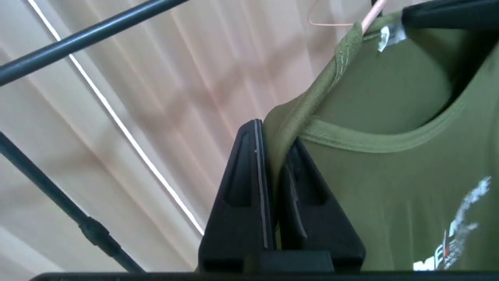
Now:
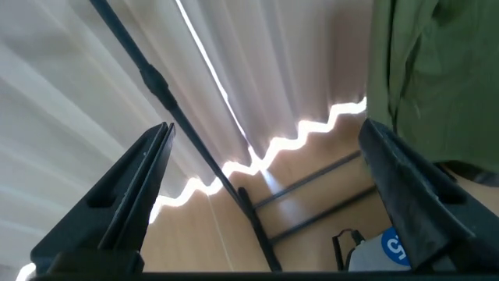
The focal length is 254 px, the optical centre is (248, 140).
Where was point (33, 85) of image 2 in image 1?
out of view
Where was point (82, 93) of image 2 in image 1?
[36, 236]
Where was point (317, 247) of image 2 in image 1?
out of view
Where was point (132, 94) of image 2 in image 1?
hidden
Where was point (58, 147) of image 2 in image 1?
out of view
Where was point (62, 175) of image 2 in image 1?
out of view
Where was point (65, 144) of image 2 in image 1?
out of view
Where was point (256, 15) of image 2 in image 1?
[204, 148]
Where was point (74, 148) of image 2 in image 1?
out of view
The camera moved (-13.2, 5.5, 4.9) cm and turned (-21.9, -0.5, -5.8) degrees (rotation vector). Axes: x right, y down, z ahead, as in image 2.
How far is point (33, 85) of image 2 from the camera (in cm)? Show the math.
In image 1: out of view, so can't triangulate
Estimated depth ≈ 58.5 cm
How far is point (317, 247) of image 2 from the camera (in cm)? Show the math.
In image 1: out of view, so can't triangulate
Estimated depth ≈ 95.3 cm
